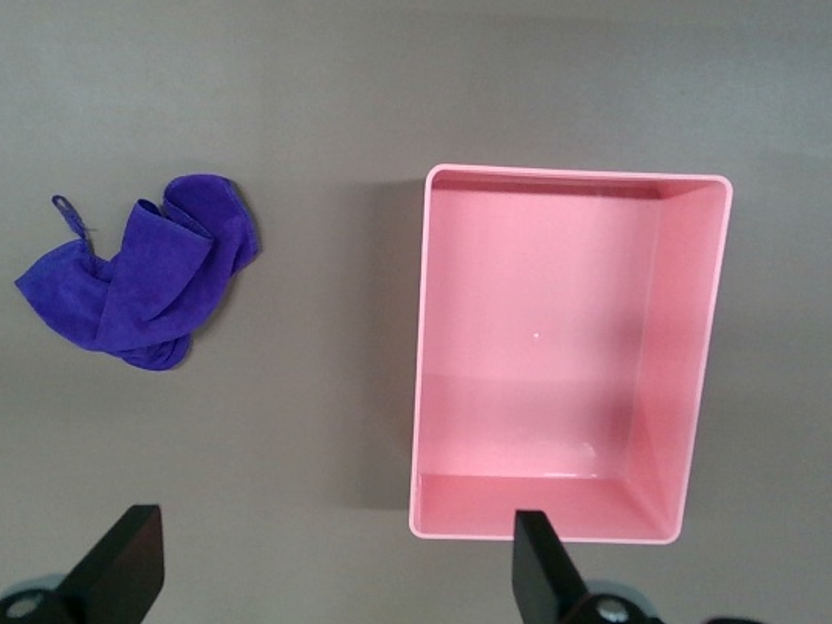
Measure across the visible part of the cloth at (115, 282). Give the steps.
Real size ≈ 19.4 cm
Endpoints: (73, 342), (191, 175)
Size in pixels = √((191 − 73)² + (342 − 175)²) = 204 px
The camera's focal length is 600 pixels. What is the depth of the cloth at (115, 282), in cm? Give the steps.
Distance from the camera = focal length × real size / size in pixels = 600 × 19.4 / 204 = 57.1 cm
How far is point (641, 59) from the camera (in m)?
0.54
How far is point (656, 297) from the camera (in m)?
0.57
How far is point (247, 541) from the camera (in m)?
0.64
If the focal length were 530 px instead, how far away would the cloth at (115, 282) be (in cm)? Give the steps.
Distance from the camera = focal length × real size / size in pixels = 530 × 19.4 / 204 = 50.4 cm
